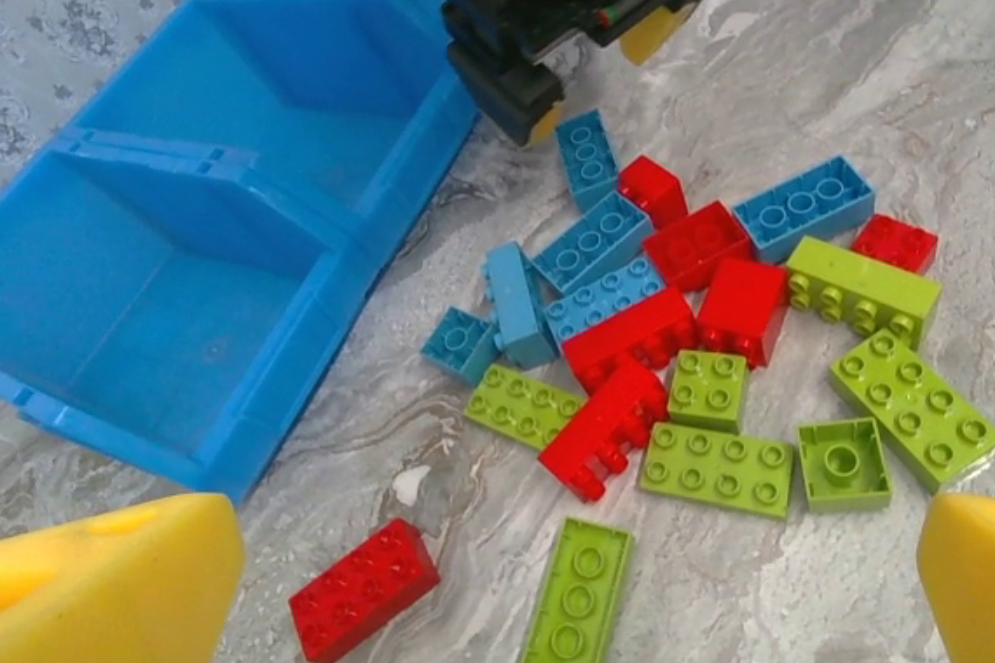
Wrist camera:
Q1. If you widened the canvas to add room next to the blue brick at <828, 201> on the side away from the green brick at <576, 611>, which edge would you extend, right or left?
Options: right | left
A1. right

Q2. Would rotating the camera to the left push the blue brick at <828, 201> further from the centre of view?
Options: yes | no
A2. yes

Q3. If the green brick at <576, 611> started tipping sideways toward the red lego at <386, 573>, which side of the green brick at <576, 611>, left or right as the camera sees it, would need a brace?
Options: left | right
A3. left

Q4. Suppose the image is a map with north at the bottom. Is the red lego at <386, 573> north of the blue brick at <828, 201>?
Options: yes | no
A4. yes

